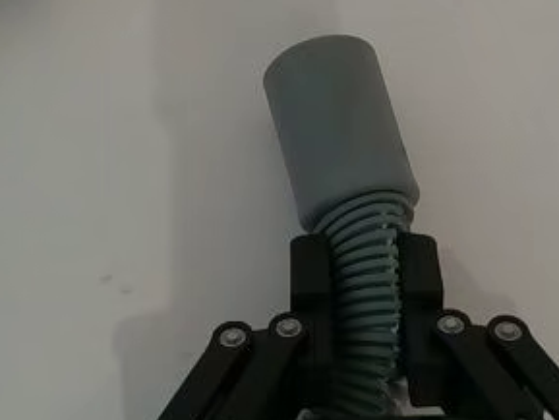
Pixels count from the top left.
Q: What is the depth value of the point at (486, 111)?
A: I'd say 18.9 cm.
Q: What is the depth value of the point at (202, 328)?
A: I'd say 17.6 cm.
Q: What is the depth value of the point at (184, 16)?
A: I'd say 19.7 cm.
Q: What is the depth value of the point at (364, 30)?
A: I'd say 19.6 cm.
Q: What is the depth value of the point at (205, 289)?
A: I'd say 17.9 cm.
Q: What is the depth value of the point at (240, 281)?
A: I'd say 17.9 cm.
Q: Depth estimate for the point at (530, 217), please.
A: That's 18.2 cm.
